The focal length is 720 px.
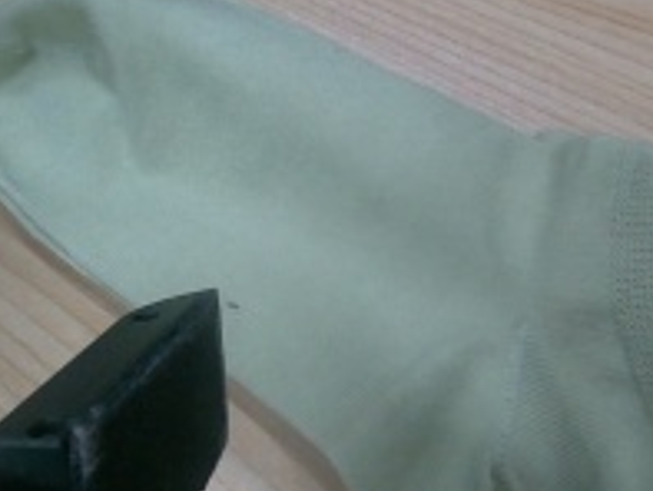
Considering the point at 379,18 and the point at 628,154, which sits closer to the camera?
the point at 628,154

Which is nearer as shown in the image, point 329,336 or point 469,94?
point 329,336

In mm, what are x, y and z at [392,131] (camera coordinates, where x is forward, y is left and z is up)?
(155, -15, 24)

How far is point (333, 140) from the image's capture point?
159 mm

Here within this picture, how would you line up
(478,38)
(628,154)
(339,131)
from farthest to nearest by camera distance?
(478,38) → (339,131) → (628,154)

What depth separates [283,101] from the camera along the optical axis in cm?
16.1

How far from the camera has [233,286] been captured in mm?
159

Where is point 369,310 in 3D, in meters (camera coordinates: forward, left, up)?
(0.146, -0.009, -0.013)

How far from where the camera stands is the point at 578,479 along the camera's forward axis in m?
0.123

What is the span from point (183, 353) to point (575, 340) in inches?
3.07

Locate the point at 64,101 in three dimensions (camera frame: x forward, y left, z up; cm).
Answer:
(19.0, 6.3, 3.5)

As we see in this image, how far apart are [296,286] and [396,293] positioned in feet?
0.071

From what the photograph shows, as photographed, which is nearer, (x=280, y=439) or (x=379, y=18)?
(x=280, y=439)

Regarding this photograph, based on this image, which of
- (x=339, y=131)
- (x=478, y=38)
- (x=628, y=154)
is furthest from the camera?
(x=478, y=38)

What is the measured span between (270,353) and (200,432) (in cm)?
5.8

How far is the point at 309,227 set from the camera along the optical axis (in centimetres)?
16.0

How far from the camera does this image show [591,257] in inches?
5.20

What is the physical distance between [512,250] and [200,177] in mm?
75

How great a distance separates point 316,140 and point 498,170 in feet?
0.132

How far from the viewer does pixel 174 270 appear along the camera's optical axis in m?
0.164

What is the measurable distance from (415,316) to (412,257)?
0.045 feet

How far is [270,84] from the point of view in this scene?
161mm

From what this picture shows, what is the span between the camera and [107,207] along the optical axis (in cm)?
17.9
